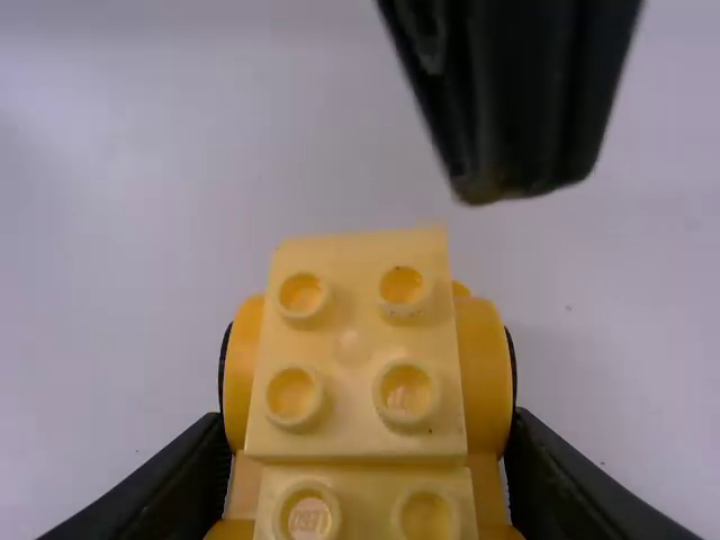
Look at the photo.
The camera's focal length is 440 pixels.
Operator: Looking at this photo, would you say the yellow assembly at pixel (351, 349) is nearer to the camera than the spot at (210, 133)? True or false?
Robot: true
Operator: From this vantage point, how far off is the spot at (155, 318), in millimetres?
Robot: Close to 124 mm.
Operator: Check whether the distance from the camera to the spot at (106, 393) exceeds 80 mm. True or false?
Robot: true
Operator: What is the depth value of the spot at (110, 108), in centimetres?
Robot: That's 18 cm.
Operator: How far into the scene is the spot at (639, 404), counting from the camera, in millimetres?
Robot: Depth: 109 mm.
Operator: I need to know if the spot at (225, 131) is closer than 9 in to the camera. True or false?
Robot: true
